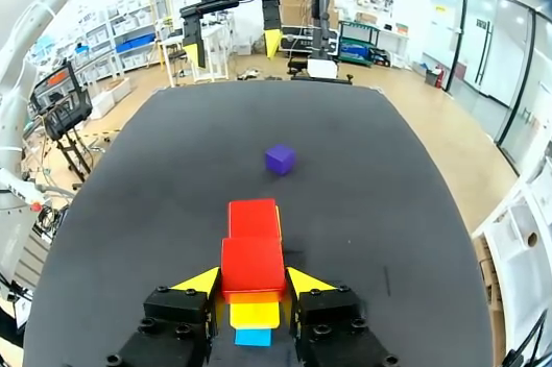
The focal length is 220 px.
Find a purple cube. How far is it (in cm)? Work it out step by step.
Location: (281, 156)
Opposite edges: (265, 160), (294, 160)
Span in the image = 294 - 265 = 29 px
Actual span ~ 4.2 cm
Distance = focal length * actual span / span in the image = 220 * 4.2 / 29 = 31.9 cm
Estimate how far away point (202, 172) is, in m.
0.328
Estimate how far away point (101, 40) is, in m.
2.779
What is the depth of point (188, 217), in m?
0.275
